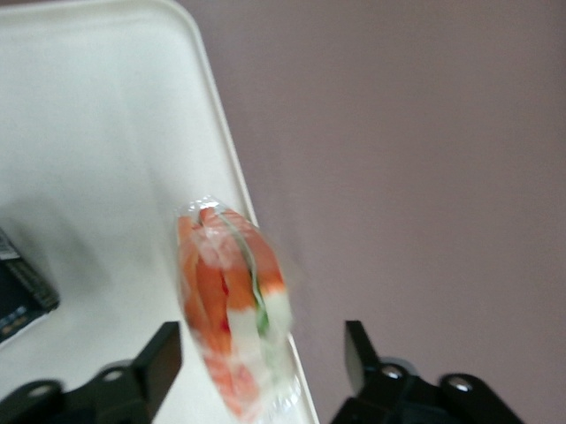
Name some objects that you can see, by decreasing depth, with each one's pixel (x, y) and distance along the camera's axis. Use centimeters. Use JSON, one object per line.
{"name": "white tray", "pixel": [112, 120], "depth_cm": 23.7}
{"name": "black package", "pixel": [26, 296], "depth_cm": 19.1}

